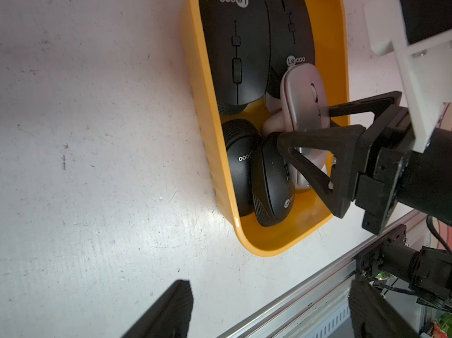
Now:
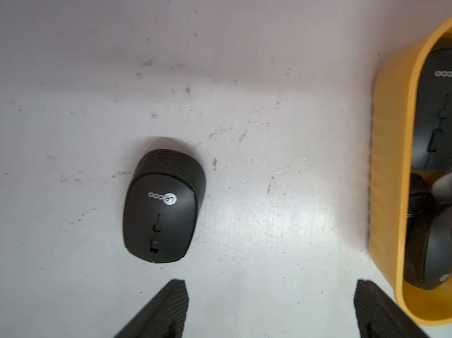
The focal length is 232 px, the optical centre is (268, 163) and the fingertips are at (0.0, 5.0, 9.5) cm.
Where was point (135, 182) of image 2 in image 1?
out of view
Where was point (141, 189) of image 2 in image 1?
out of view
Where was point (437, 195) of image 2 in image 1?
[268, 135]
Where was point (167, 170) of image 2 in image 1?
out of view
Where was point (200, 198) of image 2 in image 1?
out of view
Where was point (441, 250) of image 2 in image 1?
[278, 176]
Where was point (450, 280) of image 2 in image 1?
[293, 204]
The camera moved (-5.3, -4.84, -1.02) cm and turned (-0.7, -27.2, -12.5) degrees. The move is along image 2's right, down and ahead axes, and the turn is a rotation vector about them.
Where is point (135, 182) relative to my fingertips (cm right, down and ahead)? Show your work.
In image 1: out of view, so can't triangulate
Depth: about 17.9 cm
Right of the camera = (x - centre x) * depth / focal length = (135 - 268) * 17.9 / 232 = -10.3 cm
Down from the camera = (y - centre y) * depth / focal length = (182 - 163) * 17.9 / 232 = 1.5 cm
From the fingertips = (right, down, depth) - fingertips = (-10.3, 1.5, 17.9) - (0.0, 5.0, 9.5) = (-10.3, -3.5, 8.4) cm
Between the fingers? no
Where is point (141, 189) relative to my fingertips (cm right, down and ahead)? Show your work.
In image 1: out of view, so can't triangulate
Depth: about 17.9 cm
Right of the camera = (x - centre x) * depth / focal length = (141 - 268) * 17.9 / 232 = -9.8 cm
Down from the camera = (y - centre y) * depth / focal length = (189 - 163) * 17.9 / 232 = 2.0 cm
From the fingertips = (right, down, depth) - fingertips = (-9.8, 2.0, 17.9) - (0.0, 5.0, 9.5) = (-9.8, -3.0, 8.4) cm
Between the fingers? no
